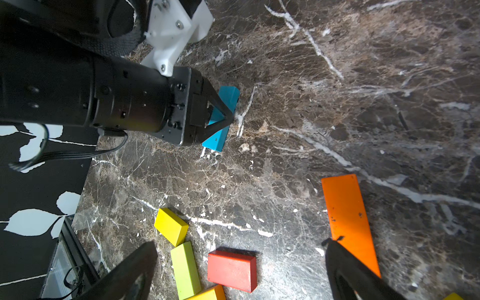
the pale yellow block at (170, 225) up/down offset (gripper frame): 12 centimeters down
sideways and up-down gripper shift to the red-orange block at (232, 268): 1 centimeter to the left / 11 centimeters down
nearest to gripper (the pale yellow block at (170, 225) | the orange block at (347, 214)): The orange block
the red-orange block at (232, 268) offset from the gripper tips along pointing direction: 6 centimeters
